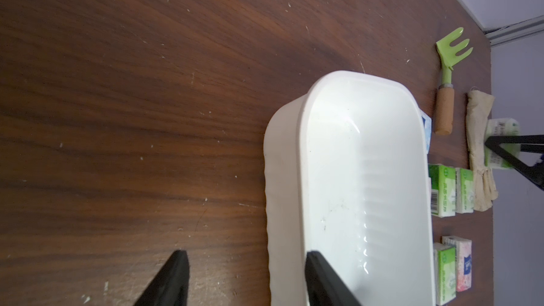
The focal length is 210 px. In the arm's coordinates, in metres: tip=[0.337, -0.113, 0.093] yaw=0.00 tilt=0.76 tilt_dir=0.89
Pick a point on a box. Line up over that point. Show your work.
Box: at (441, 173)
Where the gripper would land: (202, 214)
Gap right in the picture ≈ 0.364 m
Gap up in the picture ≈ 0.019 m
Picture right, in the arm's axes = (cos(yaw), sin(yaw)) = (cos(0.00), sin(0.00)) = (1.000, 0.000)
Picture up, in the arm's axes = (-sin(yaw), cos(yaw)) = (0.000, 1.000)
Move = gap right × picture right + gap up × picture up = 0.364 × (1.000, 0.000) + 0.019 × (0.000, 1.000) = (0.364, 0.019) m
New position = tip + move = (0.337, -0.113) + (0.364, 0.019) = (0.701, -0.094) m
Length of the move = √(0.364² + 0.019²) = 0.364 m
Already lined up (within 0.02 m)? 0.364 ≥ 0.02, so no
